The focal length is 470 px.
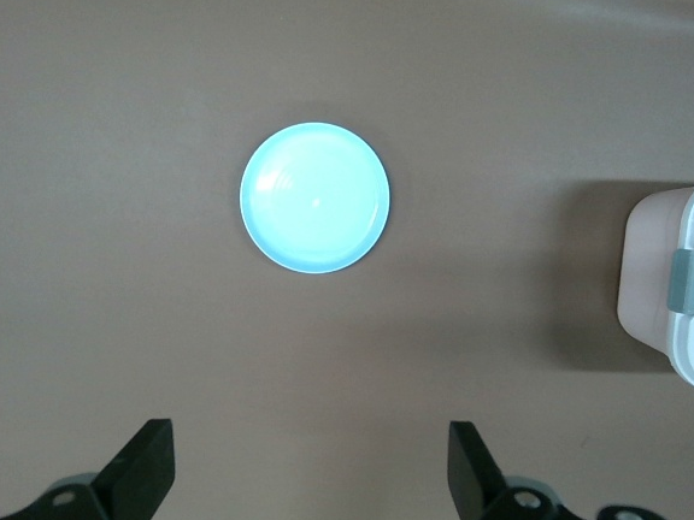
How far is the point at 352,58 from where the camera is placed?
583mm

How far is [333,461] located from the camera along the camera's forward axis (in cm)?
63.6

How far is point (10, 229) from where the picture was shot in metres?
0.585

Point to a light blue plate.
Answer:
(315, 196)

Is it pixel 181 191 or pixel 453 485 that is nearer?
pixel 453 485

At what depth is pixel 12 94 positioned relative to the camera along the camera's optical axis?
56.9 centimetres

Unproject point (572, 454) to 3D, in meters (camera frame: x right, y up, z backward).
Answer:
(0.318, -0.275, -0.652)

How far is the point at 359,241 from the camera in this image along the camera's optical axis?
1.961 feet

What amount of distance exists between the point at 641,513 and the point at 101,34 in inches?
26.69

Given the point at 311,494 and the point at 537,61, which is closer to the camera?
the point at 537,61

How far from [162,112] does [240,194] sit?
0.455 feet

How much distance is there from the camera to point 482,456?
126 mm

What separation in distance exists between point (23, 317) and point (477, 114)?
0.643 meters

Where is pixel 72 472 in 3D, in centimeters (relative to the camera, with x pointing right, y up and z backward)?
(-37.6, -29.1, -62.1)

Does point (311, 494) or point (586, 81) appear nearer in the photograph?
point (586, 81)

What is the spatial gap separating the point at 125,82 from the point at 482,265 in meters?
0.507

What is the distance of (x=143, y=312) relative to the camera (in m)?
0.604

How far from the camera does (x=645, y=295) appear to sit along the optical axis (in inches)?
21.90
